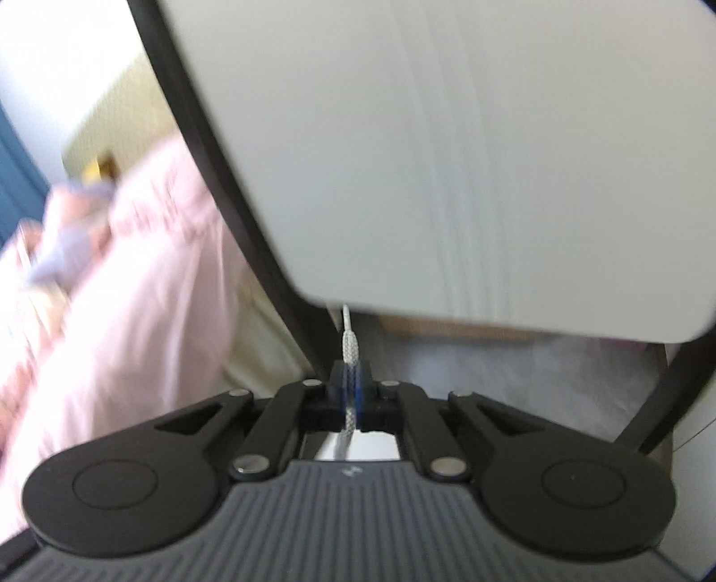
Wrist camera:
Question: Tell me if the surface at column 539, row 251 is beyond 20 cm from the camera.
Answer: No.

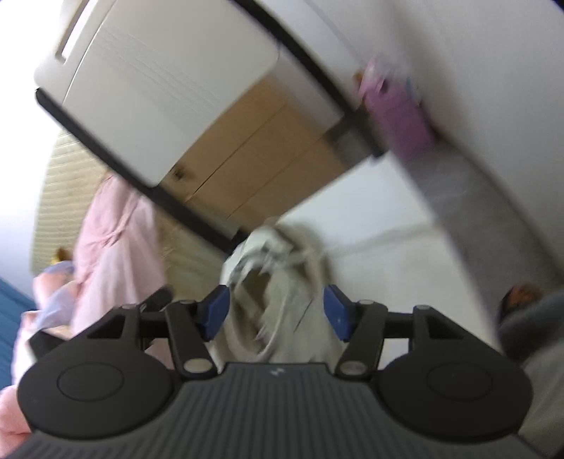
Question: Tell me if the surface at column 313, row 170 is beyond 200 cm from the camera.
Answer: No.

